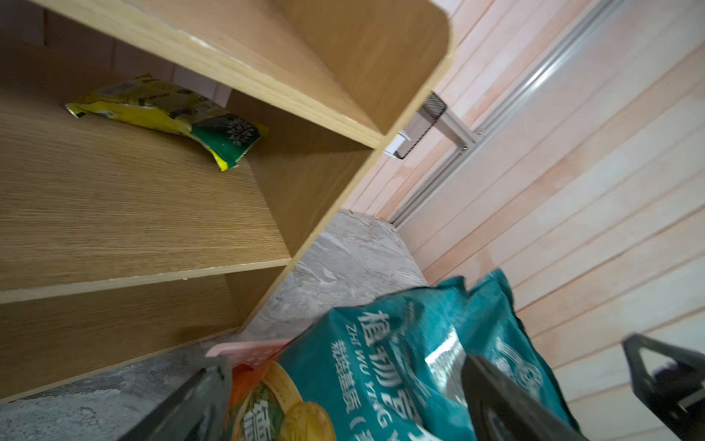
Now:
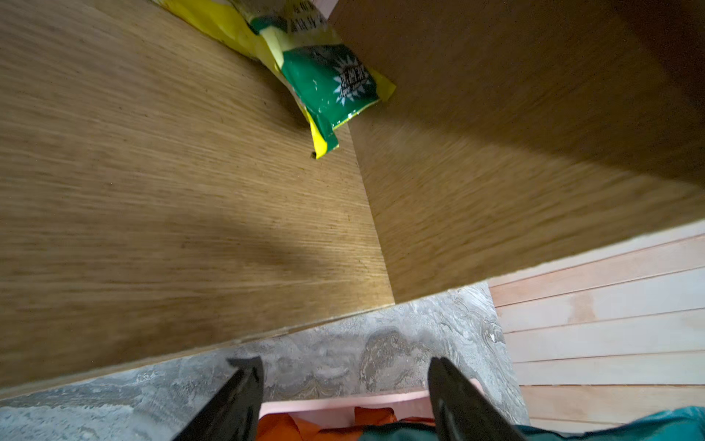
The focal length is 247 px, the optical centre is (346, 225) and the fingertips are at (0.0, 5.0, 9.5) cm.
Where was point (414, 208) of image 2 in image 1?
[288, 198]
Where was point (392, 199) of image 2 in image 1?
[278, 198]
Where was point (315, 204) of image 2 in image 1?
[227, 209]
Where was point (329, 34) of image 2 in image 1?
[219, 110]
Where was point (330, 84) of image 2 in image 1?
[226, 135]
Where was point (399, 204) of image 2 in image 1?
[282, 200]
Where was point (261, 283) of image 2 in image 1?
[195, 247]
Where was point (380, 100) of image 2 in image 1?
[262, 137]
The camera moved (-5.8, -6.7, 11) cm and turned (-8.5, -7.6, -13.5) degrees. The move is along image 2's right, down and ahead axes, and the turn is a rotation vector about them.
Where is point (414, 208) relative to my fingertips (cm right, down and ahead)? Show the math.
Match in image 1: (288, 198)
Lens distortion: small
With the camera's turn undone = (288, 198) rotated by (8.5, 7.6, 13.5) degrees = (332, 152)
Parallax in x = 332 - 414 = -82 px
Pixels from centre = 332 - 346 = -14 px
Depth = (focal length × move right - pixels from centre × move ahead) / parallax = (247 × (-5.8) - (-14) × 11) / (-82) = (-1432.6 - (-154)) / (-82) = -1278.6 / (-82) = 15.6 cm
Right of the camera = (x - centre x) × depth / focal length = (414 - 346) × 15.6 / 247 = 4.3 cm
Down from the camera = (y - centre y) × depth / focal length = (208 - 225) × 15.6 / 247 = -1.1 cm
From the fingertips = (right, down, depth) - fingertips = (4.3, -1.1, 15.6) - (0.0, 5.0, 9.5) = (4.3, -6.1, 6.1) cm
Between the fingers? no
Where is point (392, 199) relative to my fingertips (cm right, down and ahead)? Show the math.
Match in image 1: (278, 198)
Lens distortion: small
With the camera's turn undone = (278, 198) rotated by (8.5, 7.6, 13.5) degrees = (323, 150)
Parallax in x = 323 - 392 = -69 px
Pixels from centre = 323 - 346 = -23 px
Depth = (focal length × move right - pixels from centre × move ahead) / parallax = (247 × (-5.8) - (-23) × 11) / (-69) = (-1432.6 - (-253)) / (-69) = -1179.6 / (-69) = 17.1 cm
Right of the camera = (x - centre x) × depth / focal length = (392 - 346) × 17.1 / 247 = 3.2 cm
Down from the camera = (y - centre y) × depth / focal length = (199 - 225) × 17.1 / 247 = -1.8 cm
From the fingertips = (right, down, depth) - fingertips = (3.2, -1.8, 17.1) - (0.0, 5.0, 9.5) = (3.2, -6.8, 7.6) cm
Between the fingers? no
